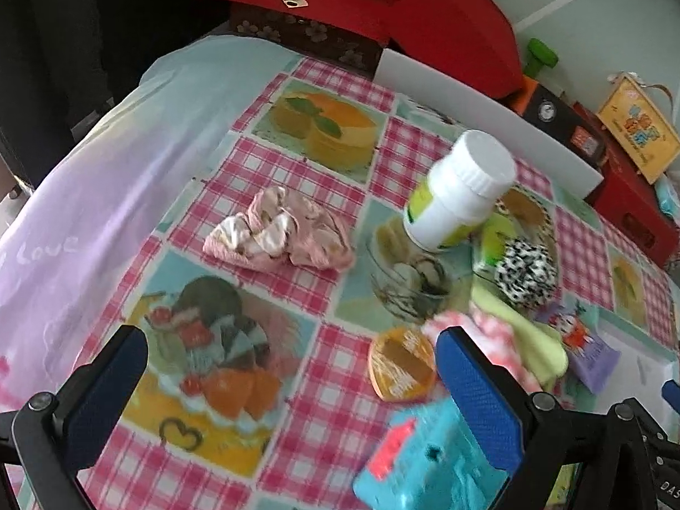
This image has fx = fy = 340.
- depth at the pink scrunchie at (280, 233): 219 mm
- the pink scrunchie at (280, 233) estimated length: 95 mm
